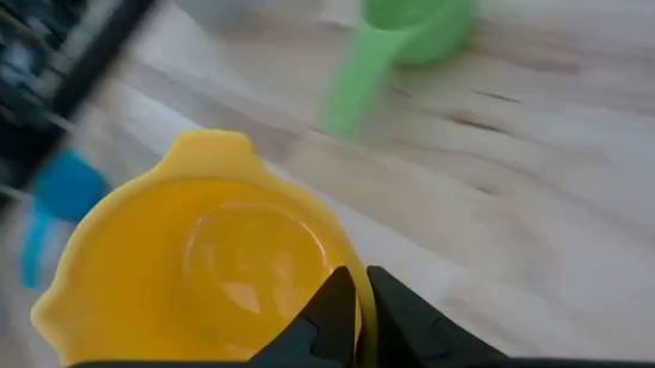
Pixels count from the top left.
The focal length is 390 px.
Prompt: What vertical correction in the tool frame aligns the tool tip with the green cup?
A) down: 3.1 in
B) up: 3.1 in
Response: B

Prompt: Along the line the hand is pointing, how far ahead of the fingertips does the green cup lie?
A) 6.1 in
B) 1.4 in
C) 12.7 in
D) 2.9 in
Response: A

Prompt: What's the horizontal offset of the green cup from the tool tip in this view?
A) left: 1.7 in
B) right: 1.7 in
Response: B

